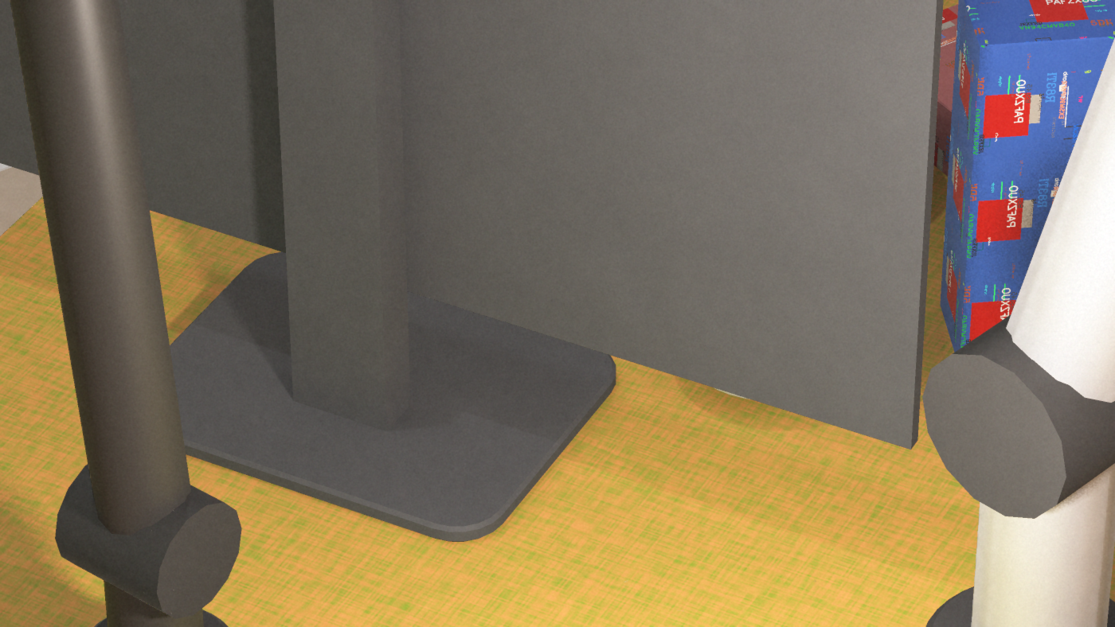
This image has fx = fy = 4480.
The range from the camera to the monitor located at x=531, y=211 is 2.19 m.
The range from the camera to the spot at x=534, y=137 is 2.16 m.
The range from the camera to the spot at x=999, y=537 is 2.04 m.
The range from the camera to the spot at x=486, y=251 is 2.22 m.
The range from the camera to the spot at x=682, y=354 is 2.19 m.
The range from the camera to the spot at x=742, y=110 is 2.09 m.
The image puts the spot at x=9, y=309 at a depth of 2.38 m.
